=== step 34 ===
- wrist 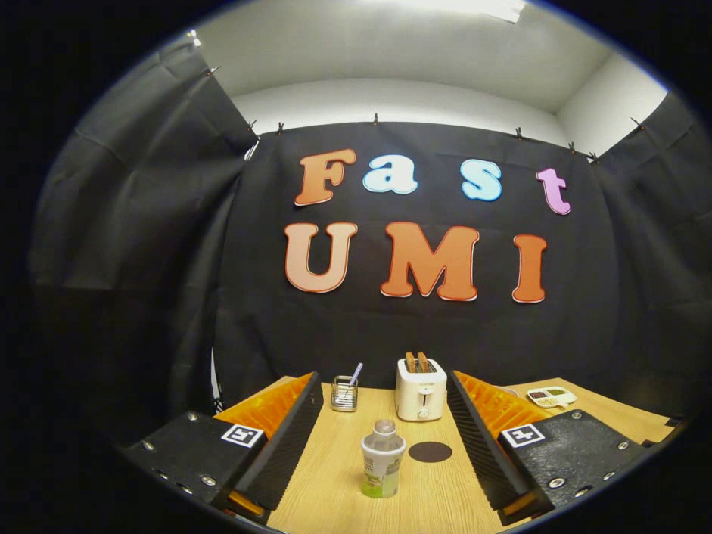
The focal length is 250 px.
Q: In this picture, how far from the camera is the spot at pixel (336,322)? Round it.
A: around 0.88 metres
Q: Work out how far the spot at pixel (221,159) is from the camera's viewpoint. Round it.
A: around 0.98 metres
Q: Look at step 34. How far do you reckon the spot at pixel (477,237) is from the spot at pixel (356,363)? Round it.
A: around 0.70 metres
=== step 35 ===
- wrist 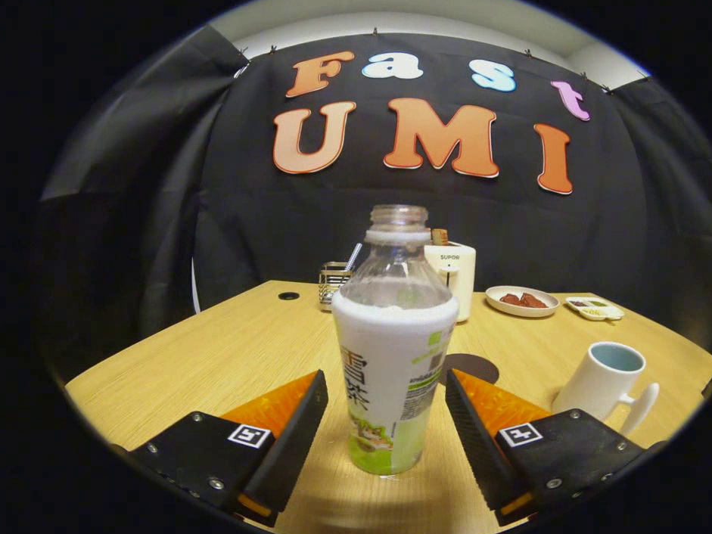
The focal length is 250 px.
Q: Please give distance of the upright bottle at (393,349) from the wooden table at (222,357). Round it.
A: around 0.31 metres
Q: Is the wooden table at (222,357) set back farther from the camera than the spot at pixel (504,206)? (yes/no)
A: no
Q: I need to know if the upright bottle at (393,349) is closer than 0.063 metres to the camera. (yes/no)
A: no
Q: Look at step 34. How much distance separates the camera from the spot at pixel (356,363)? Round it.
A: around 0.84 metres
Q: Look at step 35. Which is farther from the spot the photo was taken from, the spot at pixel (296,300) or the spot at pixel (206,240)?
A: the spot at pixel (206,240)
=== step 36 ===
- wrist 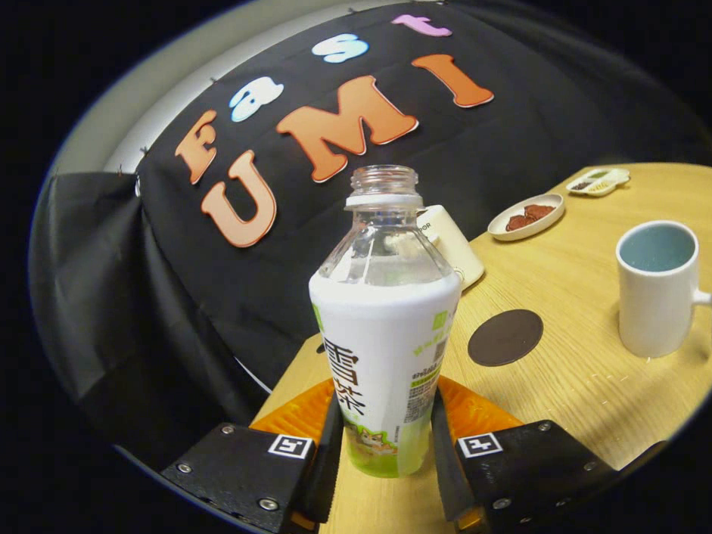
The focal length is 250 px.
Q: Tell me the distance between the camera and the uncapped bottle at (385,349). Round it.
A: around 0.08 metres
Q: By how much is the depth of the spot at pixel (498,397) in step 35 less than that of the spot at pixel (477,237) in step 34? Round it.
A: 0.74 metres
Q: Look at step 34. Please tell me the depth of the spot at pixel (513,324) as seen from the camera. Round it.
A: around 0.76 metres
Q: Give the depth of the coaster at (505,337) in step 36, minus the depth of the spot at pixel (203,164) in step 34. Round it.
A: -0.61 metres
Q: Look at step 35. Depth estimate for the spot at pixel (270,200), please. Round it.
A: around 0.78 metres
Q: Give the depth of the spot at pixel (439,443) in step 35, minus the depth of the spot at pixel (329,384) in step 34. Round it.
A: -0.66 metres
